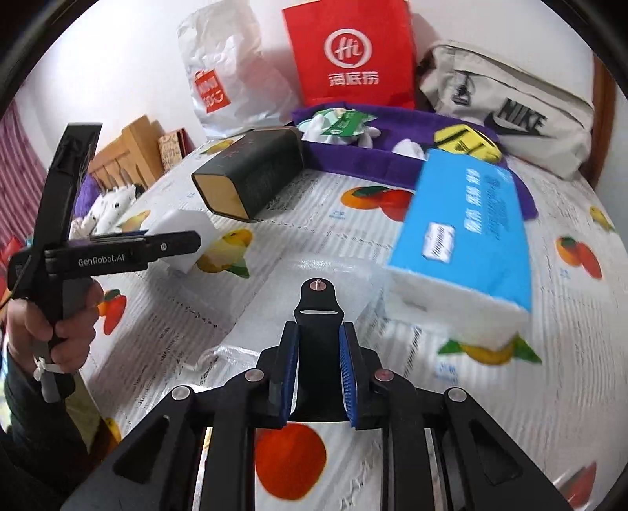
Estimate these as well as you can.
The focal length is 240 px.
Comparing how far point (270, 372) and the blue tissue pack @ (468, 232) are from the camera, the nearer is point (270, 372).
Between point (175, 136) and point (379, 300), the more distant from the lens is point (175, 136).
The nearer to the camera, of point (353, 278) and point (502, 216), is point (502, 216).
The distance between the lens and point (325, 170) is 11.5 inches.
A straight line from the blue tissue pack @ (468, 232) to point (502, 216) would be 1.5 inches long.
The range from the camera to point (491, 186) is 5.6 inches.
